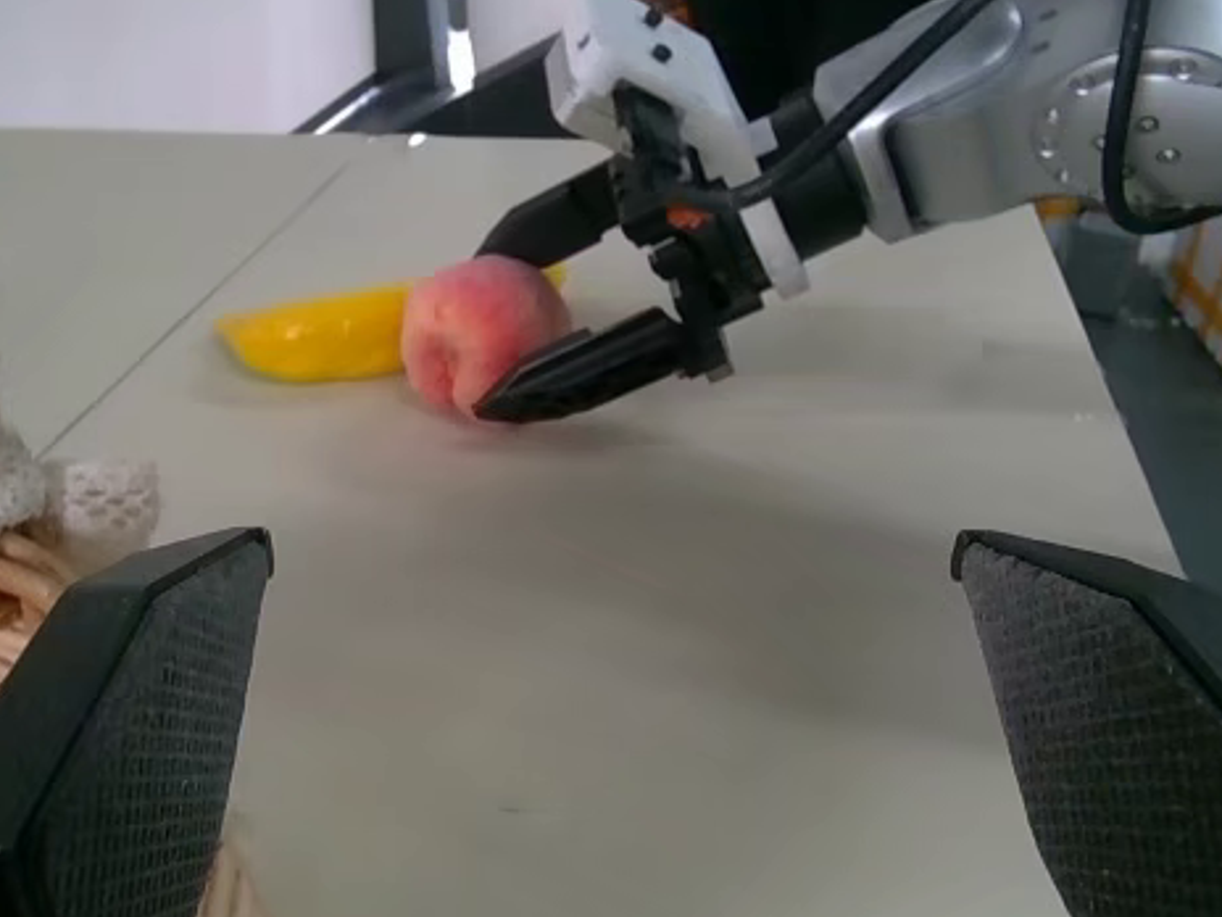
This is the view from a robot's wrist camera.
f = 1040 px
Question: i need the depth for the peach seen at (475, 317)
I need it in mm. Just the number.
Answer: 365

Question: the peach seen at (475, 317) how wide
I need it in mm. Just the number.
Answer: 44

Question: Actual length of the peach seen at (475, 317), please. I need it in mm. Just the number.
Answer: 63

